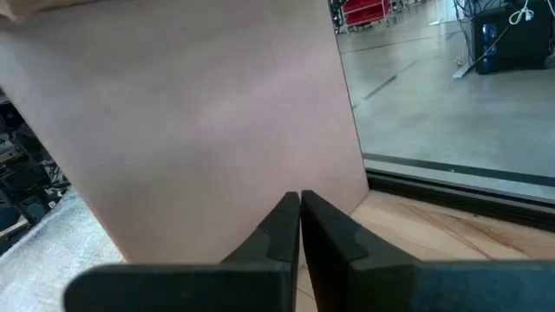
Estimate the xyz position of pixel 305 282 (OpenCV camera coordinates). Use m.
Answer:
(0.027, 0.121, 0.270)

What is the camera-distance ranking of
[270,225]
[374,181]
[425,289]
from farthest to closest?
[374,181] → [270,225] → [425,289]

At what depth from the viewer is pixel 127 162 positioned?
177 mm

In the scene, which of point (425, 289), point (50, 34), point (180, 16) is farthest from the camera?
point (180, 16)

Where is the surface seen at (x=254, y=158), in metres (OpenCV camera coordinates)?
(-0.019, 0.001, 0.237)

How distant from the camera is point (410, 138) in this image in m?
1.66

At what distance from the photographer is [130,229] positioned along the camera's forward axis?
0.18m

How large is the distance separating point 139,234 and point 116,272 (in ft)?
0.56

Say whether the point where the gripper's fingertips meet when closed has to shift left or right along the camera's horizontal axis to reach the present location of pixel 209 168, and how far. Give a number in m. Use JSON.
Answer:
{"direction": "left", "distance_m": 0.062}

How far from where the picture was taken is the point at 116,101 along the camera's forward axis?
0.557ft

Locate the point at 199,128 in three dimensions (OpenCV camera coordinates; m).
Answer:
(-0.056, -0.020, 0.203)

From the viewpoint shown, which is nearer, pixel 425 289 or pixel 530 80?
pixel 425 289

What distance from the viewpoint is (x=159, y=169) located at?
189mm

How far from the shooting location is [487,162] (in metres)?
1.29

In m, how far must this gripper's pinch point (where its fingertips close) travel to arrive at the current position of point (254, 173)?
0.13

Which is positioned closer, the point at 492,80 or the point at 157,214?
the point at 157,214

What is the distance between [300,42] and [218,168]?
129 millimetres

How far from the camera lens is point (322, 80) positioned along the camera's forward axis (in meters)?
0.27

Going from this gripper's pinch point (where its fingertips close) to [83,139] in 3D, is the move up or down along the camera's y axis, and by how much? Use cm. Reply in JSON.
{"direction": "up", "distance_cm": 2.9}

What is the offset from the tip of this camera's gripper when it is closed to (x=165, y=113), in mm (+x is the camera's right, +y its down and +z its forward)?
(-85, -48, 78)

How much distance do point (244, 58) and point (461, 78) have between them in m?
2.55

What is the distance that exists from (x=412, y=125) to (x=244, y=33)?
1.80m

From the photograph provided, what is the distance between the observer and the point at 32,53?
146mm

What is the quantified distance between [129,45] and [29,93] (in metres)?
0.06

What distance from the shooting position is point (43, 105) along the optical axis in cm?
15.0

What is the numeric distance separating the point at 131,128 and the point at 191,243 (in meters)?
0.09

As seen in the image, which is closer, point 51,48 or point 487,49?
point 51,48
